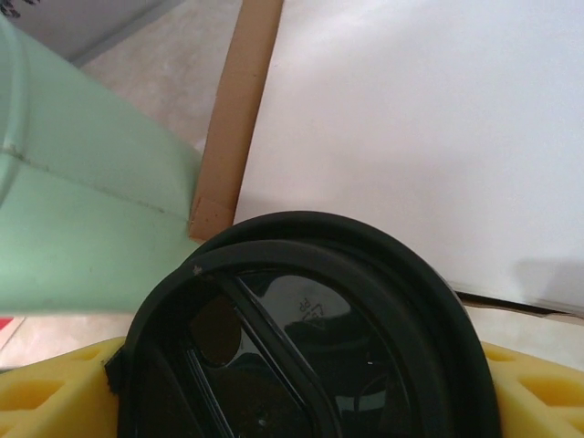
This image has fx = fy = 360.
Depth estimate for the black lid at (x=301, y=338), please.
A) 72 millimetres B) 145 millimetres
A
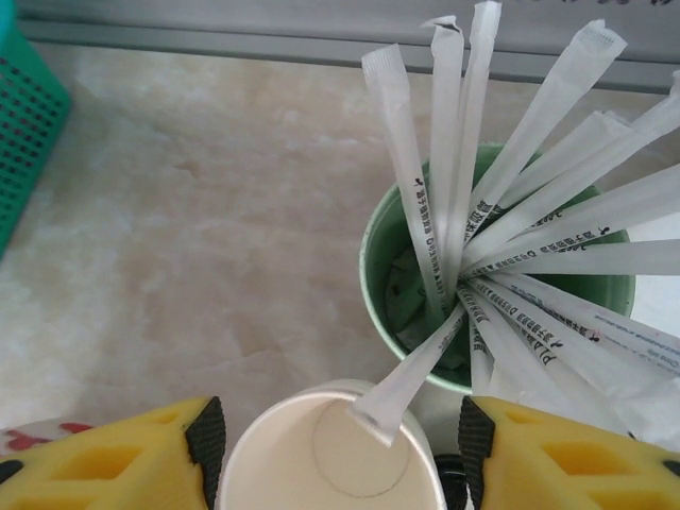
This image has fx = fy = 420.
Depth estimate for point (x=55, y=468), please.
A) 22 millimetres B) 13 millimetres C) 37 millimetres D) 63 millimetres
D
